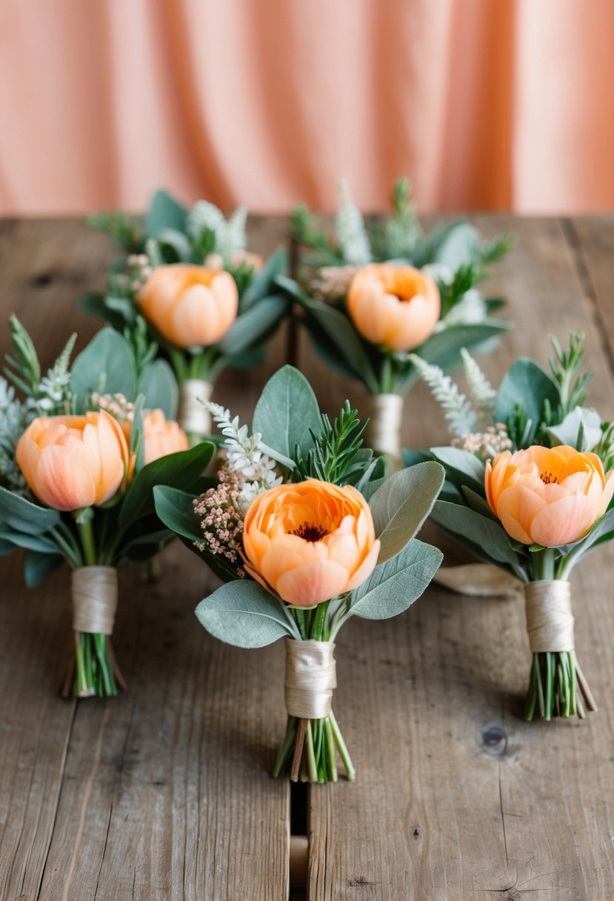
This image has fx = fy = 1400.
Width across the green foliage @ 243,616, please.
Answer:
Approximately 24mm.
What's the white lavender sprig @ 245,456's width?
Answer:
I'd estimate 14mm.
Tell me how wide the peach flower @ 309,542 is.
Answer:
My estimate is 46mm.
Judging by the image, how wide do you think the twine wrap @ 309,679 is?
Answer:
18mm wide.
width of the floral arrangement @ 305,550?
Answer:
Just about 84mm.
Please estimate the real-world length of the floral arrangement @ 305,550, taking its longest visible dimension.
Answer:
That's around 148mm.
